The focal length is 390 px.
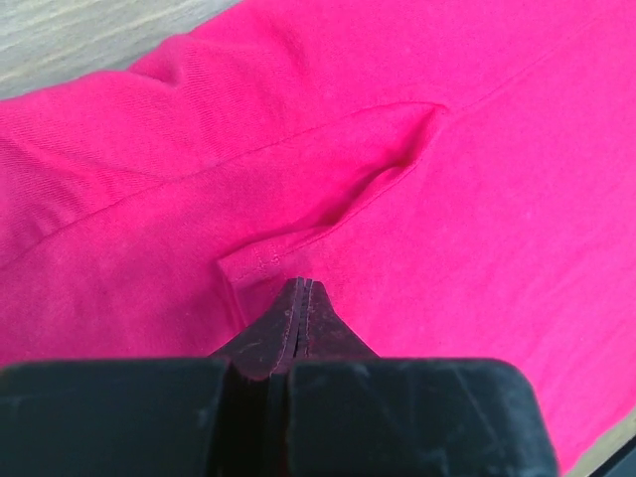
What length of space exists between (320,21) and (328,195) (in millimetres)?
64

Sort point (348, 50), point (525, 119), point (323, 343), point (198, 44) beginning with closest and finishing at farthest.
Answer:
1. point (323, 343)
2. point (198, 44)
3. point (348, 50)
4. point (525, 119)

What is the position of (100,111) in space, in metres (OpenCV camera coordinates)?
(-0.066, -0.039, 0.115)

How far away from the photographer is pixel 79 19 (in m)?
0.122

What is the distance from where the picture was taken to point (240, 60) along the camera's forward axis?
0.126m

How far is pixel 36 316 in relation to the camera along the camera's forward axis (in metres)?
0.127

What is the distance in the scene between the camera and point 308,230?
158 mm

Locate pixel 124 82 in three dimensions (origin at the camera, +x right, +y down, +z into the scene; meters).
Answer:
(-0.059, -0.048, 0.115)

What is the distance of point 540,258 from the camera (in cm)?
22.8

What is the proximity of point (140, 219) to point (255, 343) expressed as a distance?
0.235ft

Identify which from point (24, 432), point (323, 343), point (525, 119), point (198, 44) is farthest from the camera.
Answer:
point (525, 119)

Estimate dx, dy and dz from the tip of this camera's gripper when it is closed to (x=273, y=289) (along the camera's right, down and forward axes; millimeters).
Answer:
(-13, 2, 5)

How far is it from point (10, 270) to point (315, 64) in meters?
0.121

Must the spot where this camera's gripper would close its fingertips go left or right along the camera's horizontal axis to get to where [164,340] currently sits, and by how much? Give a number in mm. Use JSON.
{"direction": "left", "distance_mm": 54}

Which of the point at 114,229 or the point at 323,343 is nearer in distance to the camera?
the point at 323,343

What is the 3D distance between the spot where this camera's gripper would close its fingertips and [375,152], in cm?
6.3

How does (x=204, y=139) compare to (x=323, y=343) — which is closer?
(x=323, y=343)

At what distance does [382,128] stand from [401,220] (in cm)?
4.3

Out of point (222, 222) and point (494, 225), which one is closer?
point (222, 222)

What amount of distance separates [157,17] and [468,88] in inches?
5.12

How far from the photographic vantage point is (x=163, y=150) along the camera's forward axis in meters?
0.123

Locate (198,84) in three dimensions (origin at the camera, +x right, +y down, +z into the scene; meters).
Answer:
(-0.039, -0.050, 0.122)

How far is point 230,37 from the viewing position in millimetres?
130

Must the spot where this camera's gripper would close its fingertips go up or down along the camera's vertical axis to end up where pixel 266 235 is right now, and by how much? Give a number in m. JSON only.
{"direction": "up", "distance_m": 0.020}

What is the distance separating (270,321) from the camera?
0.100m

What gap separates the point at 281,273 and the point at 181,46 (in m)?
0.085

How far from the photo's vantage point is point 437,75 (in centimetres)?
16.5
